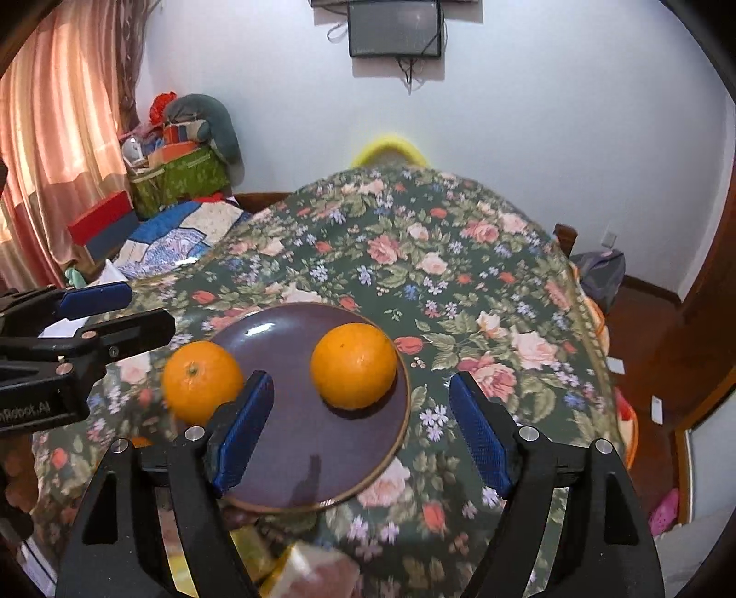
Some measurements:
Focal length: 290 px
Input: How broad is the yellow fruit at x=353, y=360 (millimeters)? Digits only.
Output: 63
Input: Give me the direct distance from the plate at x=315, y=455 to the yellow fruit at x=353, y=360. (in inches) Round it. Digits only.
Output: 3
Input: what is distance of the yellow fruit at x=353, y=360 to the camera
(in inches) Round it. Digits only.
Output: 7
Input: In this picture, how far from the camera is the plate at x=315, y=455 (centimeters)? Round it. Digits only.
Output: 18
